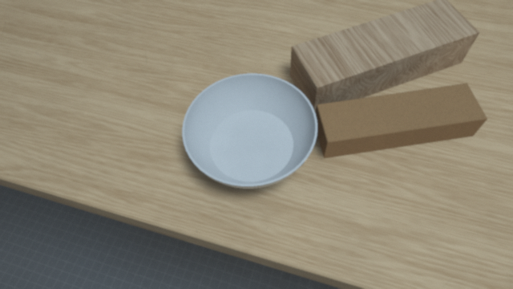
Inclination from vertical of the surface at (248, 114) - 88°
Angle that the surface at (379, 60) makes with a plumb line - 89°
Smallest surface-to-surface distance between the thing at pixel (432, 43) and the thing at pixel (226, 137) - 1.3 cm
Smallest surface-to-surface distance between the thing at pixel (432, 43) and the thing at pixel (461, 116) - 0.9 cm
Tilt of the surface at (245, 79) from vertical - 15°
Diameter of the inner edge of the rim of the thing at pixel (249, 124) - 12.9 cm
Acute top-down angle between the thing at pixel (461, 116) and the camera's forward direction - 86°
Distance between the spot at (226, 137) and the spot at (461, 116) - 24.1 cm
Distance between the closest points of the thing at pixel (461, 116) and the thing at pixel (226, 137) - 0.9 cm
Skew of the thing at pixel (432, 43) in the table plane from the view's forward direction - 72°
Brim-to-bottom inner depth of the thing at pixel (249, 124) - 3.7 cm
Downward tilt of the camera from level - 59°
